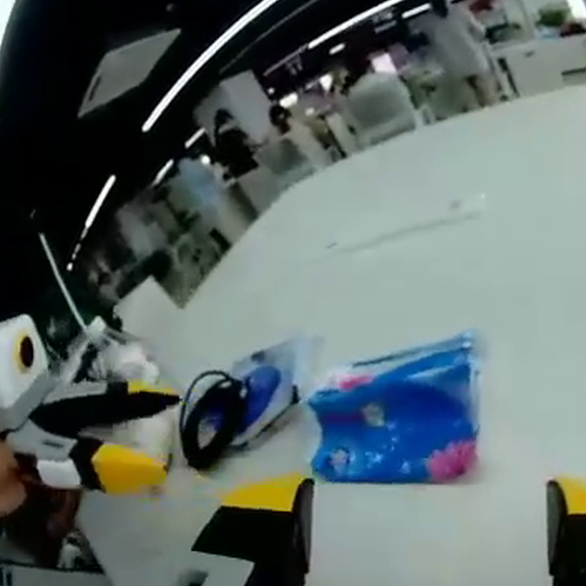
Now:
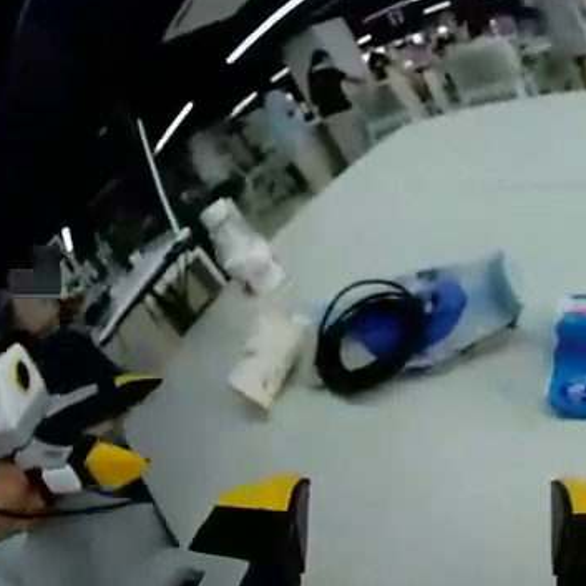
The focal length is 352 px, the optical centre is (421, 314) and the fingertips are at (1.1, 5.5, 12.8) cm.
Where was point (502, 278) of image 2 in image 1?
[294, 359]
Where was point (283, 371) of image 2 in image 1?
[163, 454]
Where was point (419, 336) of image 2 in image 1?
[239, 418]
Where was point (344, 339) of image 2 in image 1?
[200, 424]
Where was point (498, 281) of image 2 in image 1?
[293, 362]
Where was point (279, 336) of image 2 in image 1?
[154, 428]
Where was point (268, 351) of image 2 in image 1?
[148, 441]
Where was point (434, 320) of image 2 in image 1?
[250, 402]
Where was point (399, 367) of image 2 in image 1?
[227, 446]
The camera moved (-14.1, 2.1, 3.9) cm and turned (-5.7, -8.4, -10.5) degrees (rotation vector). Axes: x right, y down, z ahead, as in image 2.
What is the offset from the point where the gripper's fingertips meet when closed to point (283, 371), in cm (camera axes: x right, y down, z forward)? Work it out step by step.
Same point in image 1: (163, 454)
Lens distortion: too large to triangulate
Depth by eye ≈ 32.7 cm
Right of the camera ≈ -13.7 cm
Down from the camera ≈ 5.6 cm
From the fingertips = (right, down, depth) - fingertips = (-13.7, 5.6, 32.7) - (1.1, 5.5, 12.8) = (-14.8, 0.1, 19.9) cm
Between the fingers? no
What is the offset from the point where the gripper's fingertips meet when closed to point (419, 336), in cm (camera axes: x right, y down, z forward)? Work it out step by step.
Same point in image 1: (239, 418)
Lens distortion: too large to triangulate
Depth by eye ≈ 28.9 cm
Right of the camera = (x - centre x) · depth / focal length = (419 - 421) · 28.9 / 352 = -0.2 cm
Down from the camera = (y - centre y) · depth / focal length = (336 - 314) · 28.9 / 352 = 1.8 cm
From the fingertips = (right, down, depth) - fingertips = (-0.2, 1.8, 28.9) - (1.1, 5.5, 12.8) = (-1.3, -3.7, 16.1) cm
Between the fingers? no
